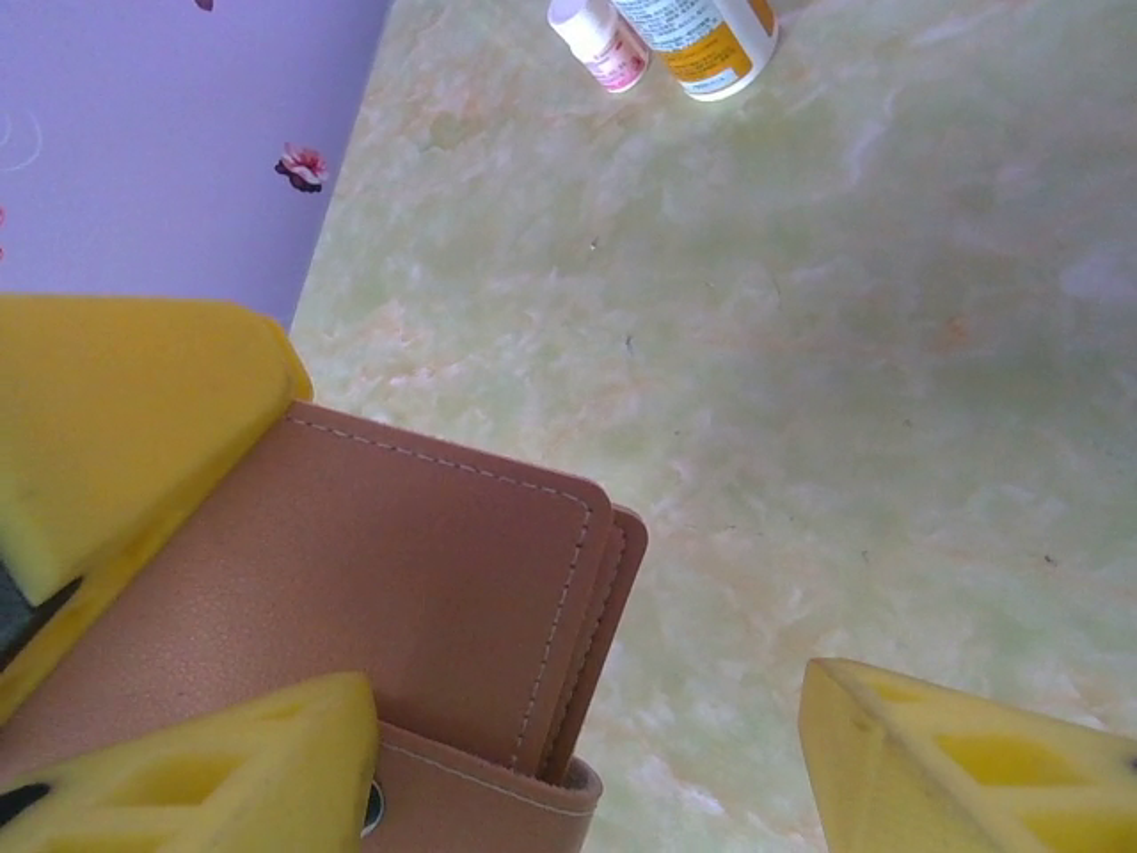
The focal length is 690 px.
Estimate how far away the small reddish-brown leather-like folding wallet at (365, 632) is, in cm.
9.5
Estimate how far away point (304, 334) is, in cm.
50.1
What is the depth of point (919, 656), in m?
0.221
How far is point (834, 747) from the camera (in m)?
0.083
